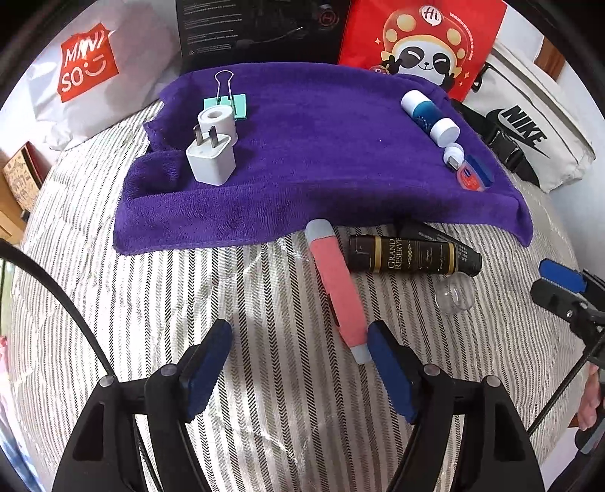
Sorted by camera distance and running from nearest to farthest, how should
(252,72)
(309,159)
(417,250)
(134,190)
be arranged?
1. (134,190)
2. (417,250)
3. (309,159)
4. (252,72)

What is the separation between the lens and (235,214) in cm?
12.0

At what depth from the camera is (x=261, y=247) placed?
0.471 feet

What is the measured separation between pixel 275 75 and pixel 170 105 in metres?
0.125

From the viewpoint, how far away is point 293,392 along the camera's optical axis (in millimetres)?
112

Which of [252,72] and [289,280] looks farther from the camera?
[252,72]

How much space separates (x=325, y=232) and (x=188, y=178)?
109 mm

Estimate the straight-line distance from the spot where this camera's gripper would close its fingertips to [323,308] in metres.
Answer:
0.017

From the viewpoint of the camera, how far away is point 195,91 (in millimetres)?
178

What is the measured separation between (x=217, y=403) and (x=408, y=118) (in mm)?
327

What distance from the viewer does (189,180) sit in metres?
0.152

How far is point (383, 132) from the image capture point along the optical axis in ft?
0.648

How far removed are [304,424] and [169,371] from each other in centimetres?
7.9

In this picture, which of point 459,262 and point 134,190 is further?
point 459,262

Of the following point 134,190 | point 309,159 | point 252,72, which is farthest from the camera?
point 252,72

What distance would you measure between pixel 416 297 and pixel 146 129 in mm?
231

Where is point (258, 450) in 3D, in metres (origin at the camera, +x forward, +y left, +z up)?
(0.096, 0.022, -0.104)

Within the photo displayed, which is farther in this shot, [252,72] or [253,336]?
[252,72]

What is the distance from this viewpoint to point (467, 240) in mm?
163

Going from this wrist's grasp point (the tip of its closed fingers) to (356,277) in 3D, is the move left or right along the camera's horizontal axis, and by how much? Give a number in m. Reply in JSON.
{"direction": "right", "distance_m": 0.036}

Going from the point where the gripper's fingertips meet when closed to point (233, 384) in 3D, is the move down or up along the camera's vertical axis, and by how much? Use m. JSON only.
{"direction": "down", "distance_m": 0.031}

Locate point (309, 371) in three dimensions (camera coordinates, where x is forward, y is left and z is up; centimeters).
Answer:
(11.7, -0.6, -5.9)

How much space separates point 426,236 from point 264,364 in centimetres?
13.3

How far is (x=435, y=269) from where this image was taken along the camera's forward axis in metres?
0.134

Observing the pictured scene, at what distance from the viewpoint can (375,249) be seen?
13.5 cm

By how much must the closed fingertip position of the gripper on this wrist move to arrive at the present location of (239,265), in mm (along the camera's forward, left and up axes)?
(7, 35, 33)

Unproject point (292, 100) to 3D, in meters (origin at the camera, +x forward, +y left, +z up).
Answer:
(0.206, 0.006, 0.174)
